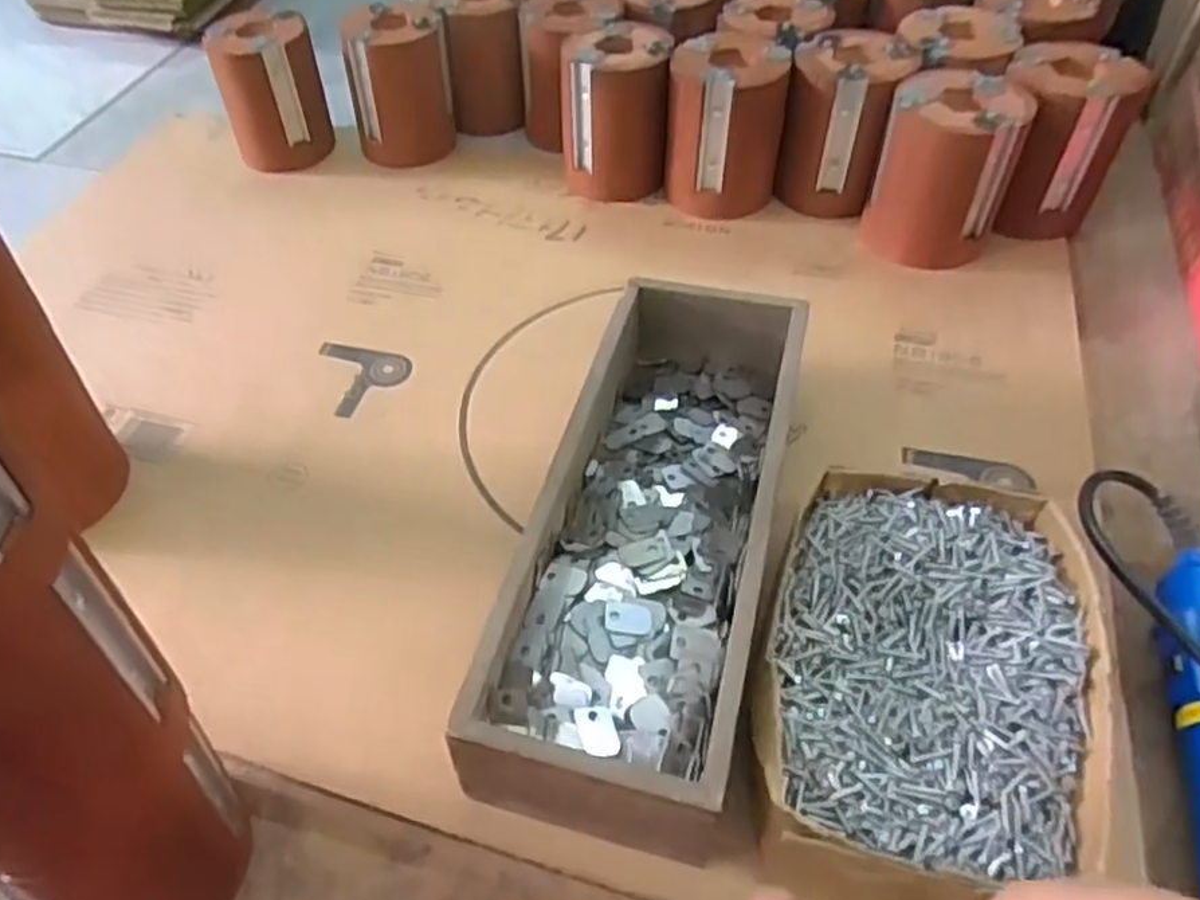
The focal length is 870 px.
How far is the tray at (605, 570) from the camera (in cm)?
41.2
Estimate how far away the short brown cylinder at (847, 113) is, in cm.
60.7
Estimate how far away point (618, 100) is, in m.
0.60
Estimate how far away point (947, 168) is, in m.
0.52
